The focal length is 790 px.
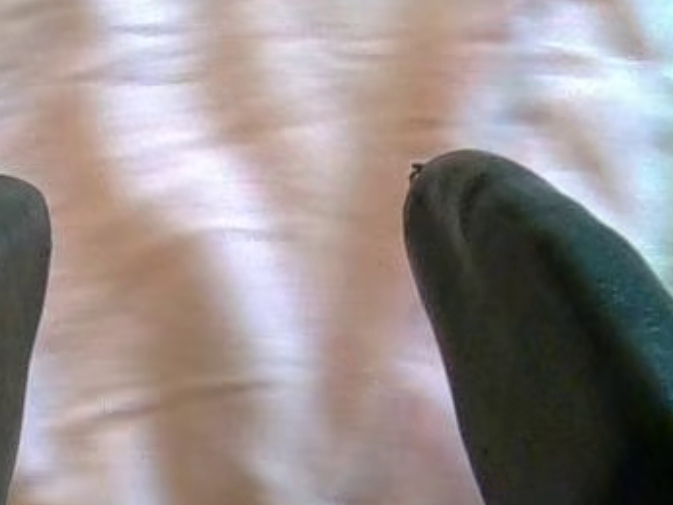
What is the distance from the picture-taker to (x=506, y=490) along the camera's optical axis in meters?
0.076

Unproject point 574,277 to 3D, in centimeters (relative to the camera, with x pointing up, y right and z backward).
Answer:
(-0.2, 1.9, -6.7)

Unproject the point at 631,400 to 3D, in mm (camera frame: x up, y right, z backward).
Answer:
(-11, 21, -60)

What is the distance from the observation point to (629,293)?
0.216ft

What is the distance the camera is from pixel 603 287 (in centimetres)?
6.6

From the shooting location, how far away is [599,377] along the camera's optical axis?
0.205ft

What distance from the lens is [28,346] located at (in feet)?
0.293

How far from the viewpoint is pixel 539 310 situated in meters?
0.069

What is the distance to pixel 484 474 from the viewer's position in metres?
0.082

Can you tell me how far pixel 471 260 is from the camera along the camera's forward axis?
84 mm

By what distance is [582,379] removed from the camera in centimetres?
6.4
